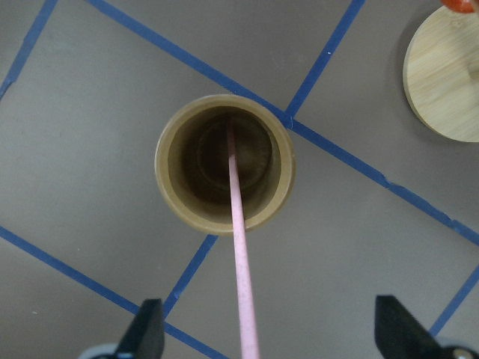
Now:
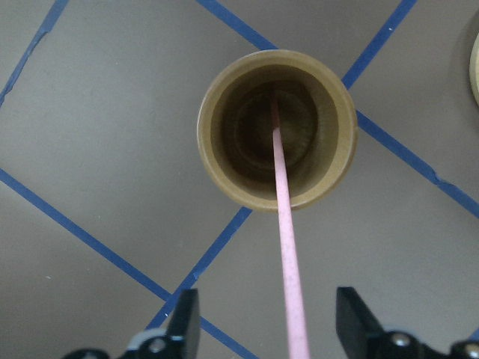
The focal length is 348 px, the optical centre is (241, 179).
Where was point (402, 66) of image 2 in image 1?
[343, 84]
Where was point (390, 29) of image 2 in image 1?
[329, 53]
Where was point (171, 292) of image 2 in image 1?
hidden
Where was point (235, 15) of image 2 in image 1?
[188, 51]
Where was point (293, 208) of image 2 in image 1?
[246, 230]
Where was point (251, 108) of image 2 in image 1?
[211, 136]
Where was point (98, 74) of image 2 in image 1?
[65, 116]
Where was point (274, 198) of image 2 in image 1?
[231, 222]
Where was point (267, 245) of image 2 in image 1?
hidden
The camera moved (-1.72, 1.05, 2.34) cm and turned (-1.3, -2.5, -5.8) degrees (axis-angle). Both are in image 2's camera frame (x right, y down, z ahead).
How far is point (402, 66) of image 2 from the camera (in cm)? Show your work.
In image 1: (343, 84)
Lens distortion: small
With the camera's turn undone = (343, 84) rotated by (1.3, 2.5, 5.8) degrees = (370, 86)
Shift in x = 370 - 402 = -32 px
Pixels from centre = 370 - 241 = 129 px
Depth = (focal length * move right - pixels from centre * move ahead) / shift = (348 * (-1.72) - 129 * 2.34) / (-32) = (-598.56 - 301.86) / (-32) = -900.42 / (-32) = 28.1 cm
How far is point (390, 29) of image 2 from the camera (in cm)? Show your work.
In image 1: (329, 53)
Lens distortion: small
With the camera's turn undone = (329, 53) rotated by (1.3, 2.5, 5.8) degrees = (359, 53)
Shift in x = 359 - 390 = -31 px
Pixels from centre = 359 - 241 = 118 px
Depth = (focal length * move right - pixels from centre * move ahead) / shift = (348 * (-1.72) - 118 * 2.34) / (-31) = (-598.56 - 276.12) / (-31) = -874.68 / (-31) = 28.2 cm
